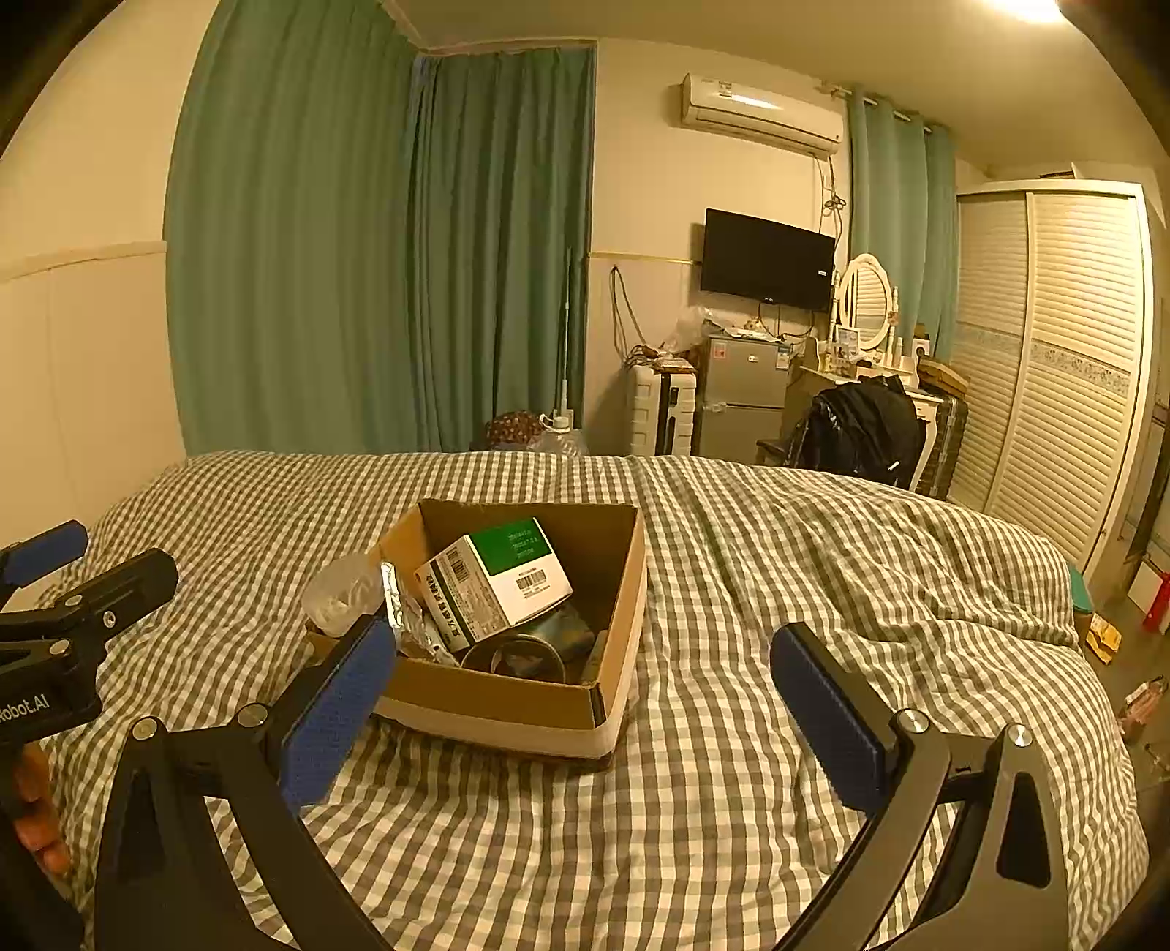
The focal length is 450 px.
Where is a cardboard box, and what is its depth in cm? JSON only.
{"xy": [502, 576], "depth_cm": 32.5}
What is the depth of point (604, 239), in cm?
202.1
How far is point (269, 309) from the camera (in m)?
1.012
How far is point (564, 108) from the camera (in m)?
1.726
